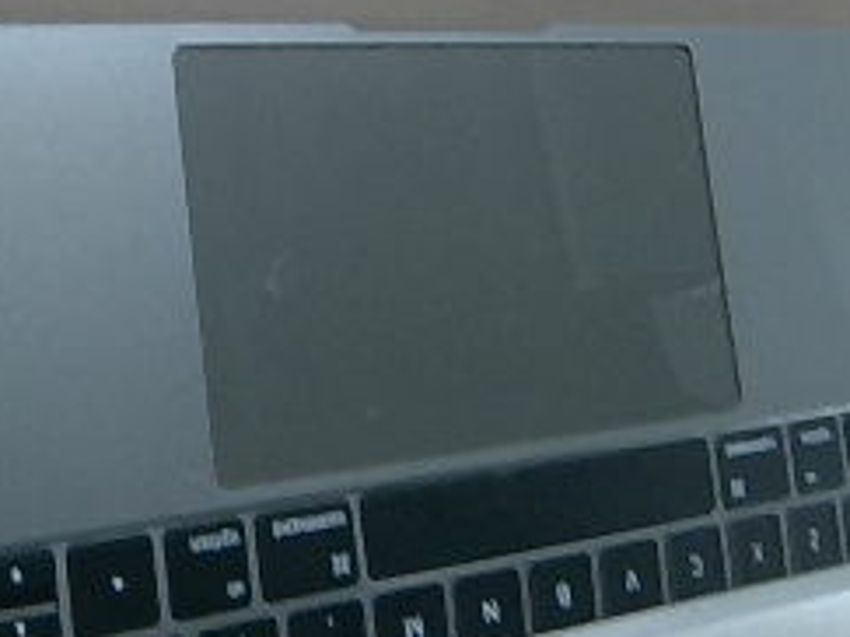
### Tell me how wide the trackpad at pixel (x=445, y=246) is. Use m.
0.085 metres

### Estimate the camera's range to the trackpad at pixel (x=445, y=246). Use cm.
Estimated at 33.8 centimetres.

